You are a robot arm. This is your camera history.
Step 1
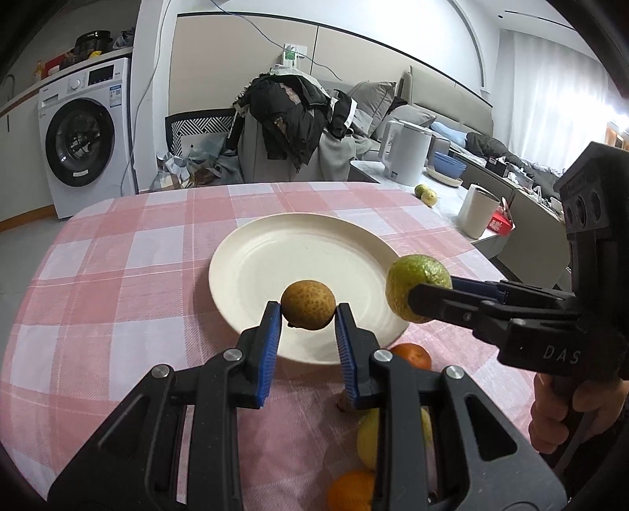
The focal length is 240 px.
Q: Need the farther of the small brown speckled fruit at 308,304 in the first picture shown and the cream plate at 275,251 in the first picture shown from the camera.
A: The cream plate.
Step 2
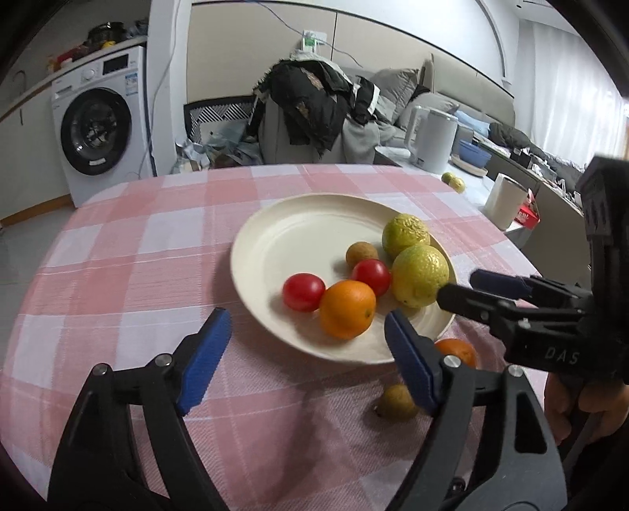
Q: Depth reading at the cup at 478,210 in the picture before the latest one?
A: 65.4 centimeters.
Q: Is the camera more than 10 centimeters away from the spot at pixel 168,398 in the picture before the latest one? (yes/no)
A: No.
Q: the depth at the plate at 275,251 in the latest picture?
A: 26.5 centimeters.
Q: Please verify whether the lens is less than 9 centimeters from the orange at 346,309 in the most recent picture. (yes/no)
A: No.
